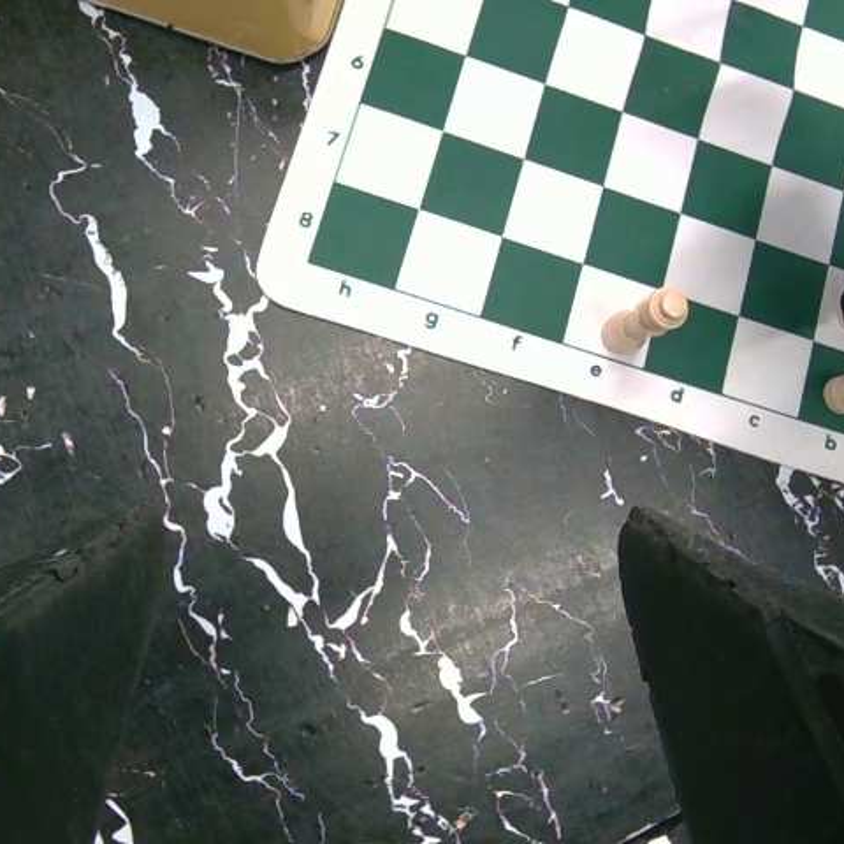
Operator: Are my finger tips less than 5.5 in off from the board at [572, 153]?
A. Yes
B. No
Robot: B
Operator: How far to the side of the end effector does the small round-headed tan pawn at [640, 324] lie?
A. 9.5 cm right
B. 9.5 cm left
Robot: A
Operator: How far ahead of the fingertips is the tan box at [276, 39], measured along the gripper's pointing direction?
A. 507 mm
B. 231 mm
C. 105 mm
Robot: B
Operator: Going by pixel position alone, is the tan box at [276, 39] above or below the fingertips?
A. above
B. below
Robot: A
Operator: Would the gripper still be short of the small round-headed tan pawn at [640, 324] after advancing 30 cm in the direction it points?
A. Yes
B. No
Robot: B
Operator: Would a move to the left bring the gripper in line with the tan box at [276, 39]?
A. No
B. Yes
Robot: B
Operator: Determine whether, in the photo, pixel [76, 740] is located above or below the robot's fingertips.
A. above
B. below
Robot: B
